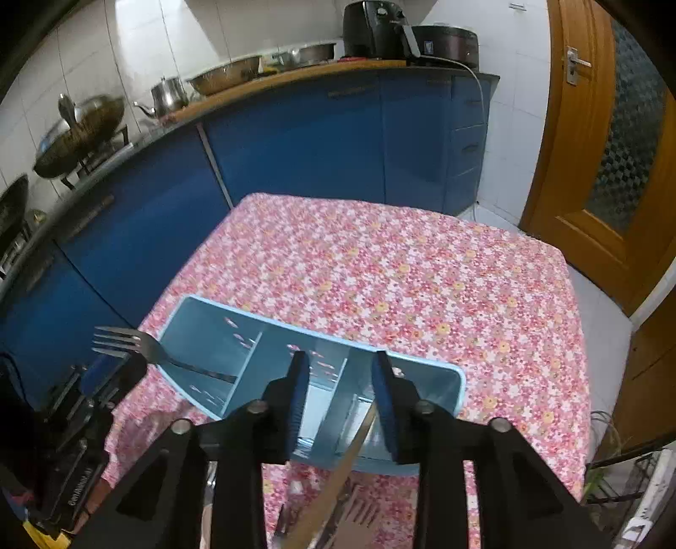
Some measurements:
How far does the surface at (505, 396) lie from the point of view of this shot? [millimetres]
191

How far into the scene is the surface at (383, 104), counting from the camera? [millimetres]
573

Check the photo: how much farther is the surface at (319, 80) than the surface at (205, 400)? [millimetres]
291

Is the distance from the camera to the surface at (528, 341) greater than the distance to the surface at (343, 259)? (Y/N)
N

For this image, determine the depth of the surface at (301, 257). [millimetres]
335

